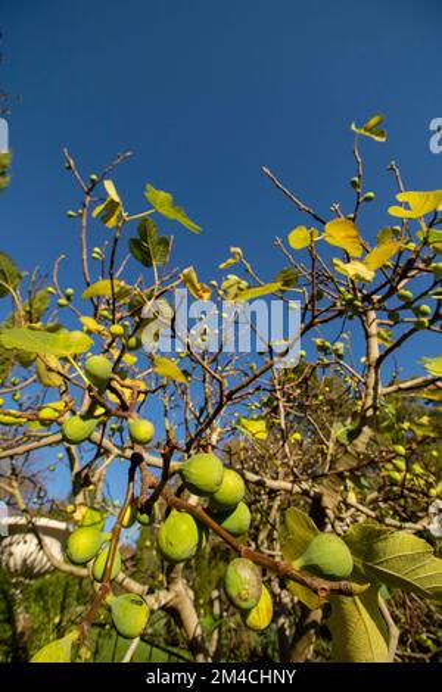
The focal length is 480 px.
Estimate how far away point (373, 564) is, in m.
0.419
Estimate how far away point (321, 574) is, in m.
0.415
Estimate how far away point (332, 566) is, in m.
0.406
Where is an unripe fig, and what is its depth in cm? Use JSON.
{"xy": [327, 557], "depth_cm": 40.5}
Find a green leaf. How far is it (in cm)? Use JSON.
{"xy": [358, 629], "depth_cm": 45.5}
